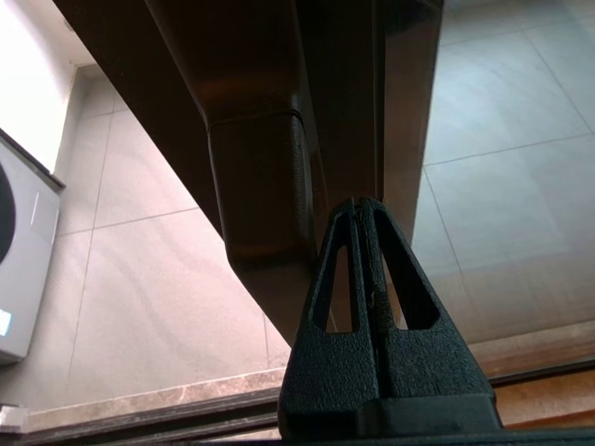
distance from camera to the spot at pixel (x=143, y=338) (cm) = 123
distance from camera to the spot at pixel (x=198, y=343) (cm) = 120
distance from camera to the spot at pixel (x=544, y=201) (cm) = 123
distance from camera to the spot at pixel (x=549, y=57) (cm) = 151
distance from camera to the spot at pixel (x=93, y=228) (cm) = 146
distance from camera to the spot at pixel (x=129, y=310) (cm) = 129
